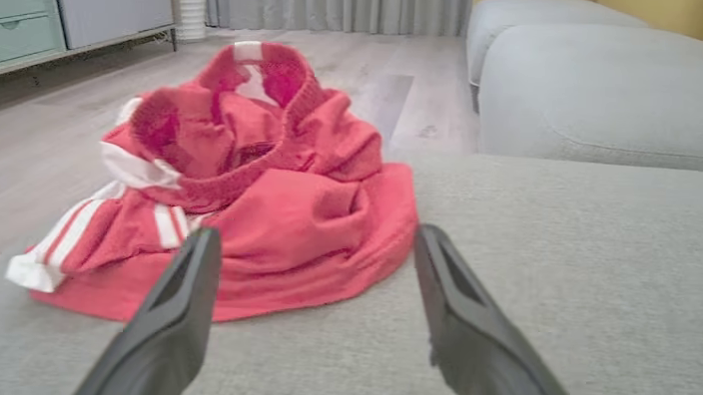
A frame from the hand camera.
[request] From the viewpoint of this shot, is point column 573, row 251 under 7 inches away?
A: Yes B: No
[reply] B
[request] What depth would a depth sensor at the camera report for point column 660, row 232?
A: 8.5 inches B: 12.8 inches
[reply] B
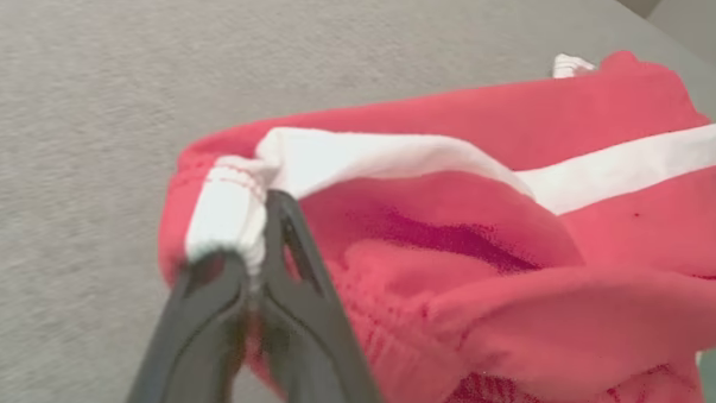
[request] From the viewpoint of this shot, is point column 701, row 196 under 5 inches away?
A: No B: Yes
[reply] A
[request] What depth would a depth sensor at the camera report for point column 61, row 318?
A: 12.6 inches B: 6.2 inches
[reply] B
